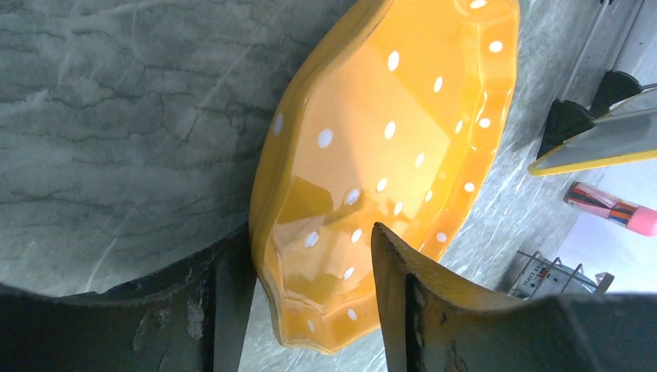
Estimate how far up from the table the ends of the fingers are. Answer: roughly 0.019 metres
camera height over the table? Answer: roughly 0.112 metres
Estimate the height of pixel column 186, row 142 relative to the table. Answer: roughly 0.000 metres
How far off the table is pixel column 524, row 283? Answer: roughly 0.033 metres
